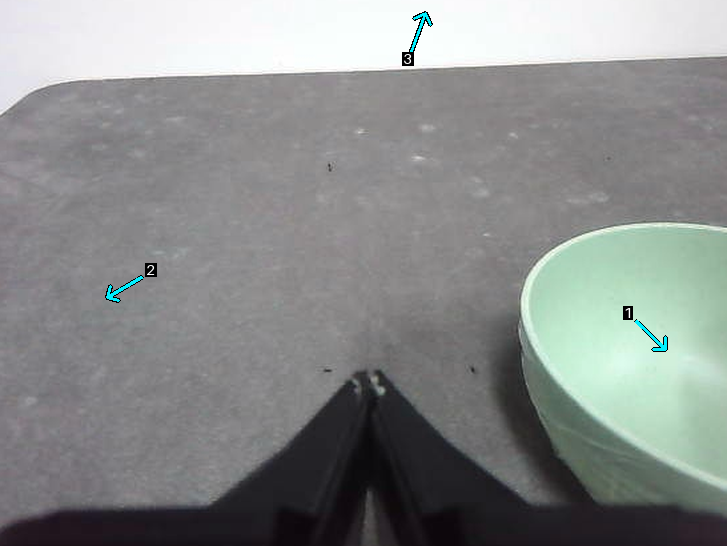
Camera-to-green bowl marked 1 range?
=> 11.2 inches
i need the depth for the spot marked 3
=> 28.3 inches
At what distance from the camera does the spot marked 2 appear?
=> 14.2 inches
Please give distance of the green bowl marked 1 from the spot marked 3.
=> 21.9 inches
